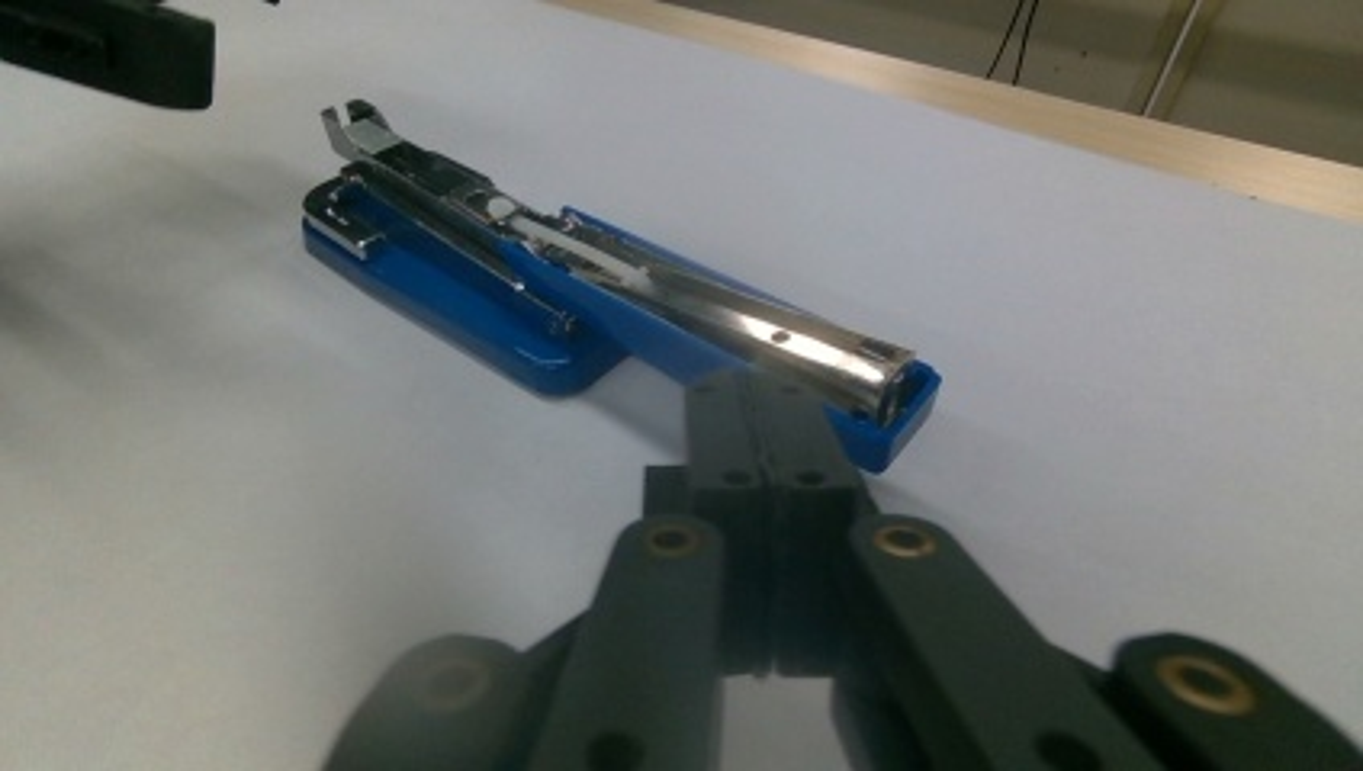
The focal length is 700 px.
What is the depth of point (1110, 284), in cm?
21.8
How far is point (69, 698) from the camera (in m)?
0.134
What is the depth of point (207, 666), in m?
0.137
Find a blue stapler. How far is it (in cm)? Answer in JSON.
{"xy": [548, 290], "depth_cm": 18.1}
